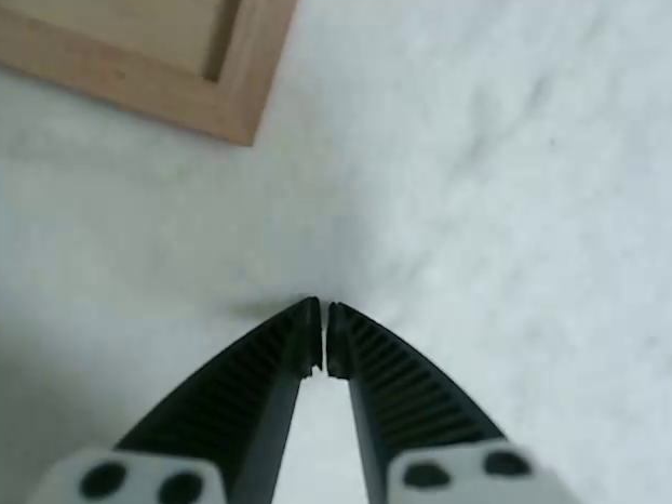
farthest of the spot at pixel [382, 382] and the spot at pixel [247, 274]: The spot at pixel [247, 274]
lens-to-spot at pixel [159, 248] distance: 113mm
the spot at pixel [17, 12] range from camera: 95mm
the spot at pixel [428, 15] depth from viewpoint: 105mm
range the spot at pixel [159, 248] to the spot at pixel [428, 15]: 79mm
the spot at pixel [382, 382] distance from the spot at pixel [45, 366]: 83mm
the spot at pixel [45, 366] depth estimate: 119mm
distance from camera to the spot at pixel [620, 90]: 113mm
